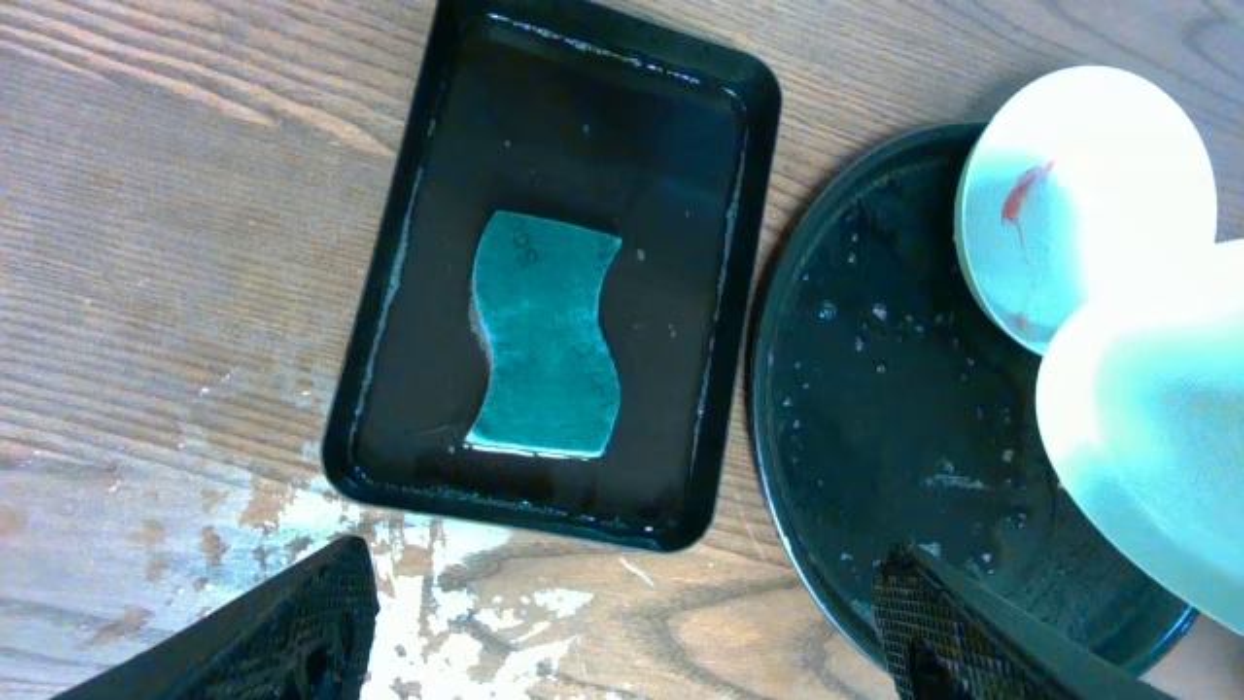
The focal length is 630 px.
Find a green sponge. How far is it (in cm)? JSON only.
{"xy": [541, 259], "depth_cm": 31.5}
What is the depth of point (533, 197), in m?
0.344
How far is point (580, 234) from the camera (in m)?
0.321
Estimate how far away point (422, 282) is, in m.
0.326
